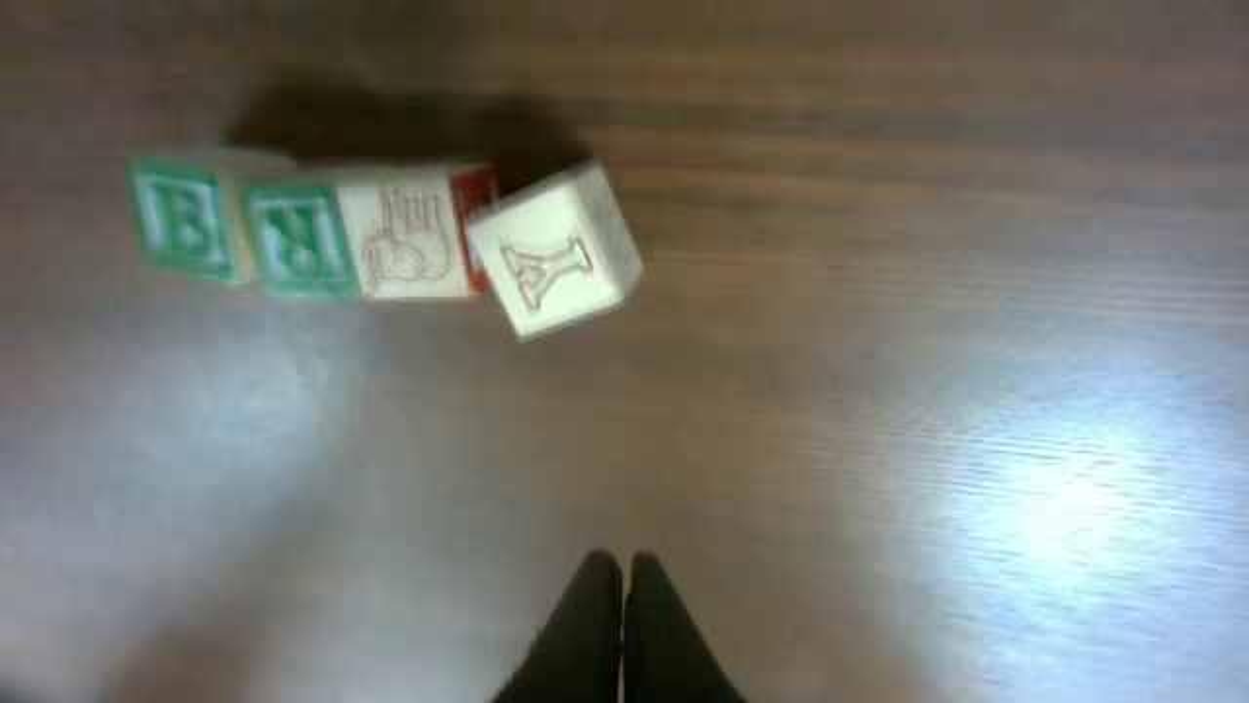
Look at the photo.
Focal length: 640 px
The physical width of the block at (553, 243) comes out to 36 millimetres.
